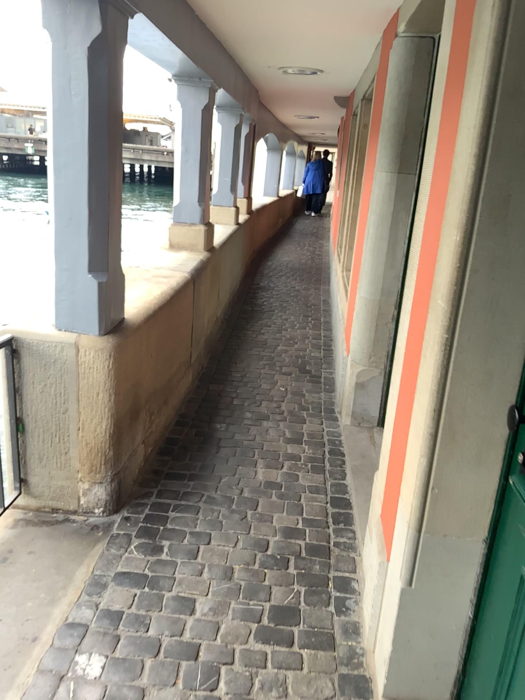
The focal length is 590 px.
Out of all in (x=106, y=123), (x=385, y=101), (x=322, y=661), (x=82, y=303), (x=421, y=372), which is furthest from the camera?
(x=385, y=101)

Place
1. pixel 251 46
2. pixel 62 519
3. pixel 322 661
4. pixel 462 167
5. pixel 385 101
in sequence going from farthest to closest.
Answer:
pixel 251 46, pixel 385 101, pixel 62 519, pixel 322 661, pixel 462 167

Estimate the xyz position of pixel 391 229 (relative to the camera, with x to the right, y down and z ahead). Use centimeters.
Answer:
(64, -56, 291)

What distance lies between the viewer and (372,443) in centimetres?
297

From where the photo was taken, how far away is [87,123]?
1.92 metres

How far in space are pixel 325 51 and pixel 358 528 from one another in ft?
10.7

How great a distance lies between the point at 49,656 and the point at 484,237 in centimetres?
162

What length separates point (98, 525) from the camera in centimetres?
228

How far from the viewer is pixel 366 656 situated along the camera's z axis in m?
1.75

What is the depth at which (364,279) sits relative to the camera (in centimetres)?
314

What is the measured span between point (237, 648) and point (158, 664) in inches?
9.2

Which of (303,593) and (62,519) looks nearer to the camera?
(303,593)

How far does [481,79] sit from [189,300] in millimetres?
2361

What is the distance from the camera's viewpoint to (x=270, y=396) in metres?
3.62

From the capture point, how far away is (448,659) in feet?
4.85

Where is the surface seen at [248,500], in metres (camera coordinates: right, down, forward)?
(-0.05, 0.68, 2.51)

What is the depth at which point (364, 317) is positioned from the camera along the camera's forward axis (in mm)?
3104

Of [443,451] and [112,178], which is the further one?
[112,178]

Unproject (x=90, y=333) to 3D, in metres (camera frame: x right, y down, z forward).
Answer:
(-0.62, -0.03, 2.10)

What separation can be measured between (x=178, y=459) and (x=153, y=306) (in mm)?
751

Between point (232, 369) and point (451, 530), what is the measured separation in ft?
9.00

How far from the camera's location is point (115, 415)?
2.33m

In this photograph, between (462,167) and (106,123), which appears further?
(106,123)
